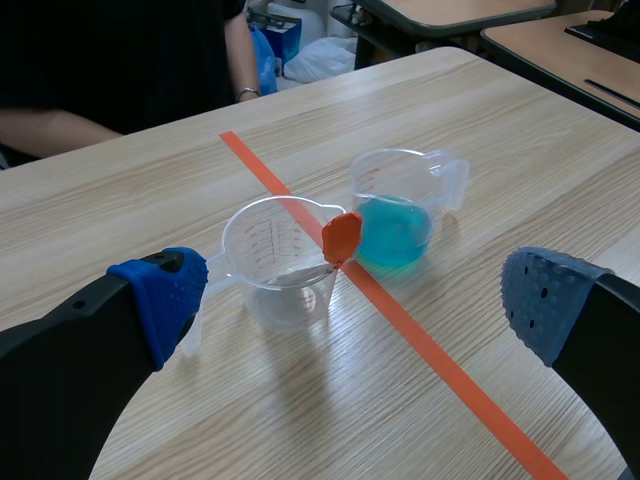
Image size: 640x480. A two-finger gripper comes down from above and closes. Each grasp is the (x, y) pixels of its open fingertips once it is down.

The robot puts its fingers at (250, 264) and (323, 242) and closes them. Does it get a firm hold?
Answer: No

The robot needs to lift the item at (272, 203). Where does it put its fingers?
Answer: [[196, 299], [263, 282]]

